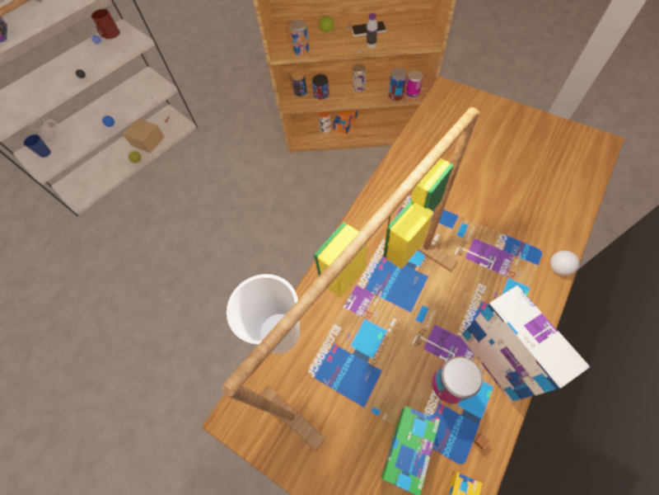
<question>I'm trying to tell which is farther from the camera, the sponge near (406, 233) or the can near (457, 380).</question>
<answer>The can</answer>
<question>Can you estimate how far pixel (399, 481) is from the can near (457, 380) in millimeters?</question>
<answer>Approx. 200mm</answer>
<question>How far is the box near (521, 347) from where the picture was taken in millimeters?</question>
<answer>Approx. 636mm</answer>
<question>Please verify whether the lens is less than 200mm from pixel (236, 373).</question>
<answer>No</answer>
<question>please estimate depth for pixel (399, 481)
I need it in millimeters.</question>
<answer>Approx. 666mm</answer>
<question>How far is pixel (286, 278) from where the picture was taken in millimeters?</question>
<answer>Approx. 1880mm</answer>
<question>Looking at this photo, would you say pixel (470, 342) is nearer to the camera than pixel (133, 244)?</question>
<answer>Yes</answer>
<question>What's the range from the camera to pixel (61, 289) in millimeters?</question>
<answer>Approx. 1928mm</answer>
